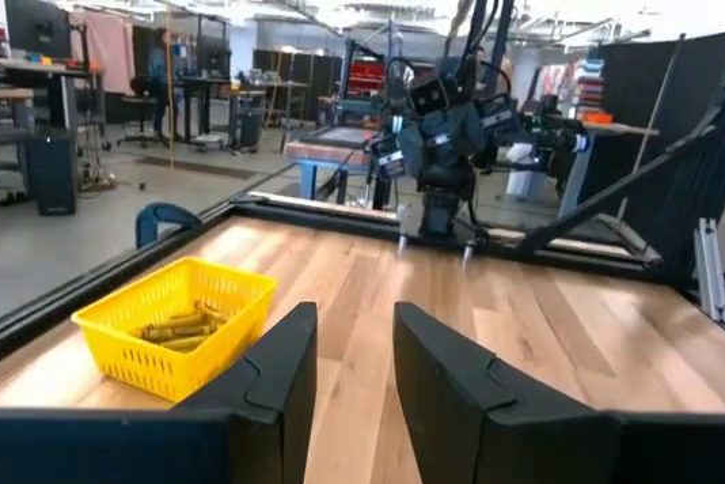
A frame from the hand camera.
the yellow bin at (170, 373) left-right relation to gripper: left
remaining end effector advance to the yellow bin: 7 in
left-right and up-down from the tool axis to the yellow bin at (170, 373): left 5 in / down 6 in
